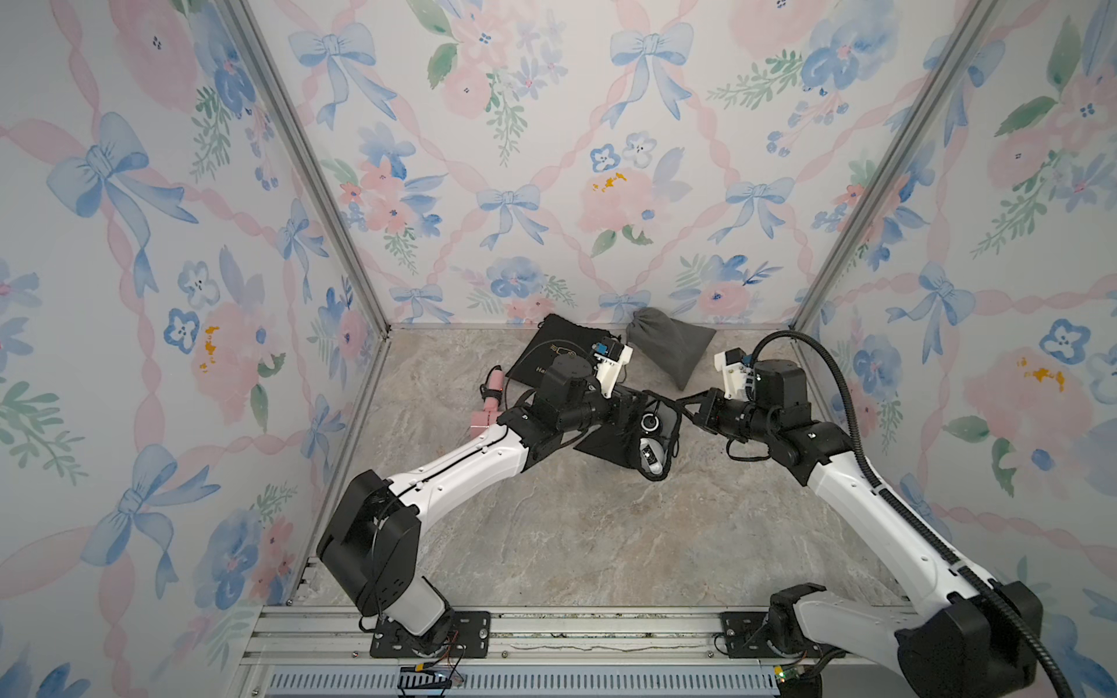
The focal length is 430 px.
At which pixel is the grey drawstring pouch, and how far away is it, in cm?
(650, 329), 112.7 cm
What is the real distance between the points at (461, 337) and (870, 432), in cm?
103.1
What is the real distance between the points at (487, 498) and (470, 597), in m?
0.189
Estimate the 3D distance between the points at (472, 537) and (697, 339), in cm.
72.6
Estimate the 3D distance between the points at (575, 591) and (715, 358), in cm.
49.8
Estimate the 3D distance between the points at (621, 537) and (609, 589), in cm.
9.9
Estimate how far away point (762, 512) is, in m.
0.901
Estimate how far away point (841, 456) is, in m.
0.538
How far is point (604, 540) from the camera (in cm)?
86.4
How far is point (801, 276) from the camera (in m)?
1.135
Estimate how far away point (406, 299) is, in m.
1.189
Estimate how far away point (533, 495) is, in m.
0.923
